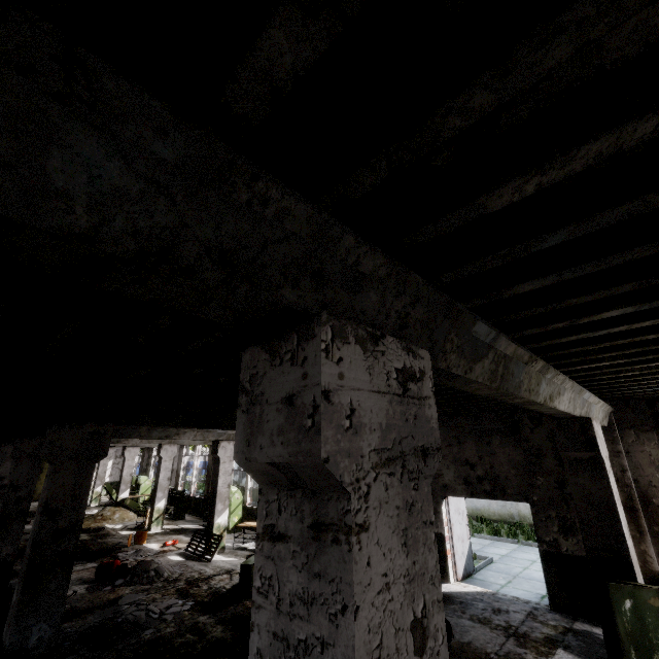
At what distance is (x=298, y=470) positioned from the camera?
119cm

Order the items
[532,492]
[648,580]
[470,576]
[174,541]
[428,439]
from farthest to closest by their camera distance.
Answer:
[174,541] → [470,576] → [532,492] → [648,580] → [428,439]

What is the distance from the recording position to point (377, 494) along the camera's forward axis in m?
1.21

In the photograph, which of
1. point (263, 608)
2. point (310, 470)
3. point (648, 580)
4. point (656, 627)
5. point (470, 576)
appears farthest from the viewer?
point (470, 576)

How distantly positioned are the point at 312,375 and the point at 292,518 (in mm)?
581

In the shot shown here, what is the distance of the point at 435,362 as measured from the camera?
2.10m

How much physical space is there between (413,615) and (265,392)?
97cm

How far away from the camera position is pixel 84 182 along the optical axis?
843mm

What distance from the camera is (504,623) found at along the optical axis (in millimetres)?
7016

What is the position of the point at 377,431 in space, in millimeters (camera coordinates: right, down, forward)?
(190, 406, 1306)

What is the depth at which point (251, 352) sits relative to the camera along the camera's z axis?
60.1 inches

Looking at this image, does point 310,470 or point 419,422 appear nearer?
point 310,470

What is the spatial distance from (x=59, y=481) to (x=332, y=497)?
19.4ft

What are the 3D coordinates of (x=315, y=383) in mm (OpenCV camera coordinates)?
(-49, 192, 1171)

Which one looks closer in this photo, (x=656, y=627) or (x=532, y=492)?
(x=656, y=627)

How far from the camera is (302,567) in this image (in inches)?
46.8

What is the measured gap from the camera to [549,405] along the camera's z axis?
4023 millimetres

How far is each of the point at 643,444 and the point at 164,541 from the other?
16709 millimetres

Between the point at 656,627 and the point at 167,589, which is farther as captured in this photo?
the point at 167,589

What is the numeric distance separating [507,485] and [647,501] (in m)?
2.74

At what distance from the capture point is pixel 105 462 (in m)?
24.9

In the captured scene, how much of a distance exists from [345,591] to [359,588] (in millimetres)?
47

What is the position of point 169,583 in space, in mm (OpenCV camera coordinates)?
(-4556, 7222, 9375)
